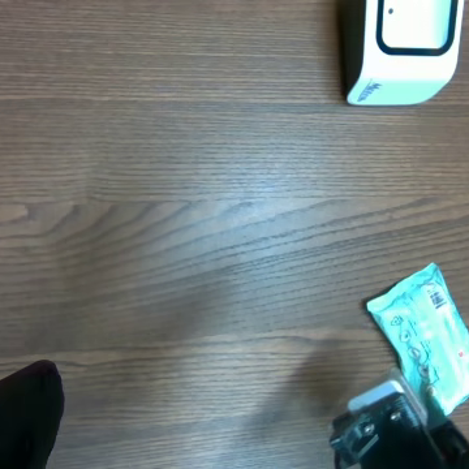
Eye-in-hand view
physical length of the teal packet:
0.132 m.
